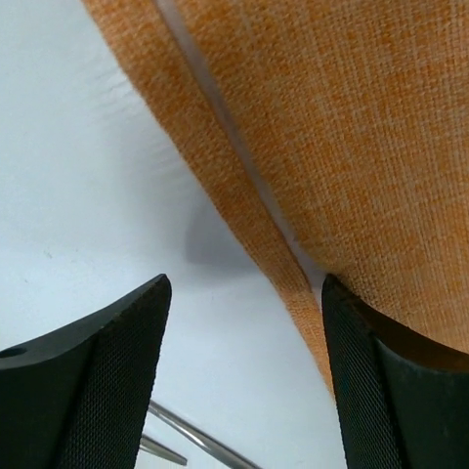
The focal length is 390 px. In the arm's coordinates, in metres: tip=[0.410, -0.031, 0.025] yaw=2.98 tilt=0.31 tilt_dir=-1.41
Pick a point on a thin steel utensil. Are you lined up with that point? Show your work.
Thin steel utensil: at (210, 445)
Going straight down, the gripper lands at: (246, 266)
Gap right in the picture ≈ -0.029 m
Gap up in the picture ≈ -0.161 m
Picture right, in the arm's axes = (cos(yaw), sin(yaw)) = (cos(2.98), sin(2.98)) = (-0.987, 0.161)
Picture up, in the arm's axes = (-sin(yaw), cos(yaw)) = (-0.161, -0.987)
Move = gap right * picture right + gap up * picture up = -0.029 * (-0.987, 0.161) + (-0.161) * (-0.161, -0.987) = (0.055, 0.154) m
Goal = tip + move = (0.410, -0.031) + (0.055, 0.154) = (0.465, 0.123) m
Length of the move = sqrt(0.055^2 + 0.154^2) = 0.164 m
Lined up (within 0.02 m)? 0.164 >= 0.02, so no
